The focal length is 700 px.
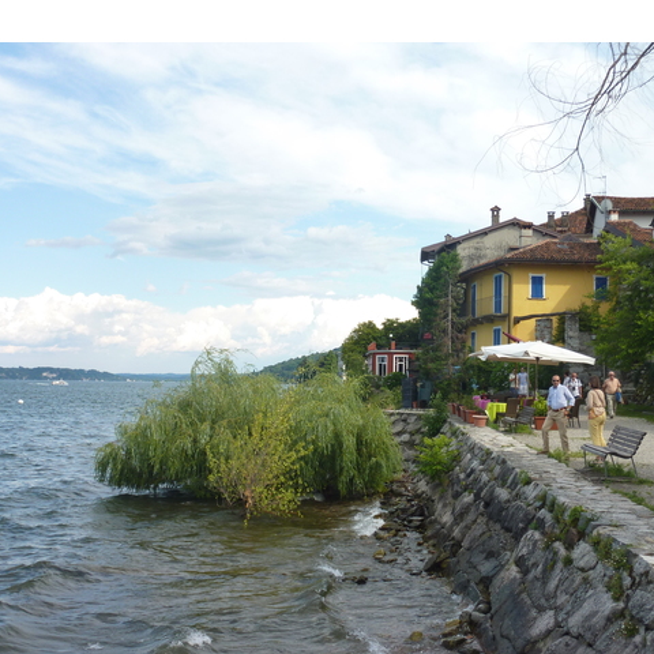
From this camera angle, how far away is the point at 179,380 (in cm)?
1954

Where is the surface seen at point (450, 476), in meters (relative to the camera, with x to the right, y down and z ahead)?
(3.02, 3.65, 17.01)

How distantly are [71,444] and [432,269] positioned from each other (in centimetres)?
2353

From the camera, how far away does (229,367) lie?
19846mm

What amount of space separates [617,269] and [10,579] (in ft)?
75.1

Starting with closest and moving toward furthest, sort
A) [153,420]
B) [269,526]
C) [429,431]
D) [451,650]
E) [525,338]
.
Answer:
[451,650]
[269,526]
[153,420]
[429,431]
[525,338]

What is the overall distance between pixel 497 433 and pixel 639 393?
1072 centimetres

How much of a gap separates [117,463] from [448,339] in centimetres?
2421

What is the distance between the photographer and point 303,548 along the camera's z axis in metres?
13.7

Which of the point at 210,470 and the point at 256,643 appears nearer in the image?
the point at 256,643

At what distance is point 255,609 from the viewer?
1016cm

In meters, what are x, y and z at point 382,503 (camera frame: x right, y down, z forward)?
(1.46, 4.66, 18.40)

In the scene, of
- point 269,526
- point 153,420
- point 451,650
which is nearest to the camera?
point 451,650

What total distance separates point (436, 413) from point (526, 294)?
45.6 feet

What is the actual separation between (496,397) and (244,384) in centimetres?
1062

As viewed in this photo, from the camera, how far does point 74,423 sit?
182 ft

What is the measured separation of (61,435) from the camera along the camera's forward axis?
43825mm

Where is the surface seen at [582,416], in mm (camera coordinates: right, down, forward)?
(8762, 3061, 23718)

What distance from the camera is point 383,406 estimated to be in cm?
3122

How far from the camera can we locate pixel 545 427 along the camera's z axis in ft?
45.8

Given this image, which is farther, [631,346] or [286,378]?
[631,346]

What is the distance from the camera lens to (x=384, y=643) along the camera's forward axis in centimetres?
866

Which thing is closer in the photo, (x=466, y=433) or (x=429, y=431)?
(x=466, y=433)
